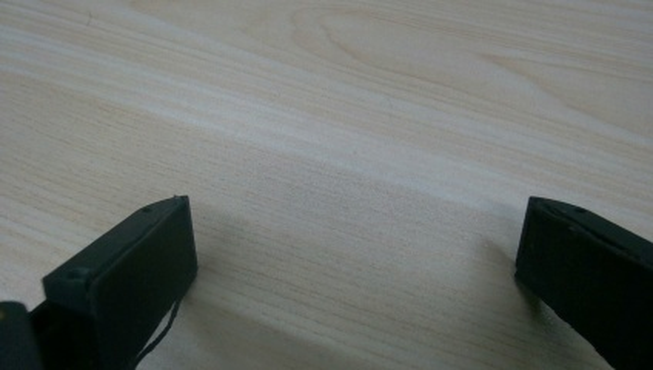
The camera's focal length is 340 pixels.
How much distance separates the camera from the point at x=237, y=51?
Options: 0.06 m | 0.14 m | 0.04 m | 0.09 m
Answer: 0.14 m
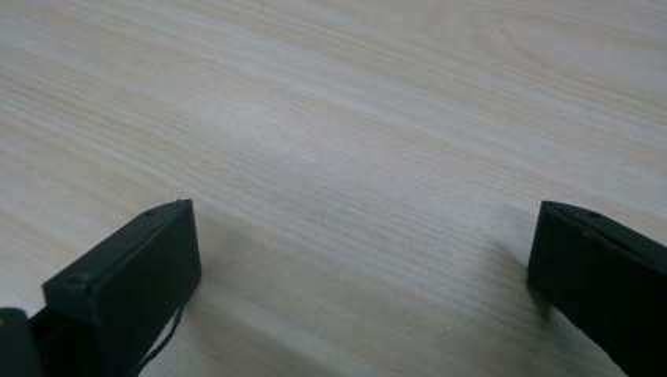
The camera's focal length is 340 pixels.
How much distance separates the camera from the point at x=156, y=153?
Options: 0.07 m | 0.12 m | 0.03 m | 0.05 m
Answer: 0.12 m
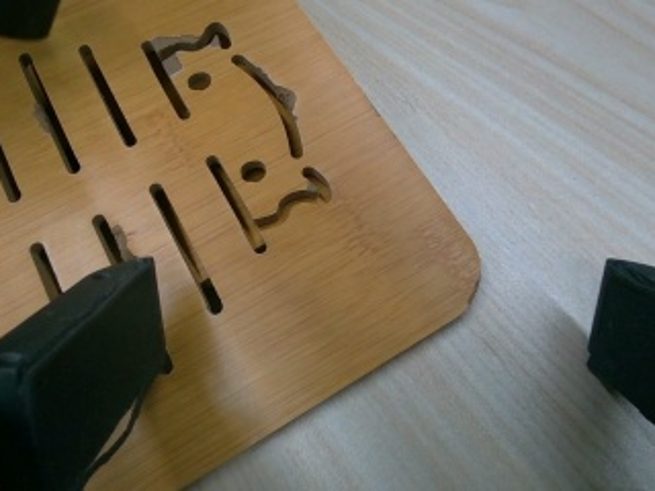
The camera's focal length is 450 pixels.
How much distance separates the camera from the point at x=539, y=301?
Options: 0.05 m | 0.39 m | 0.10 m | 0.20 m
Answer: 0.10 m
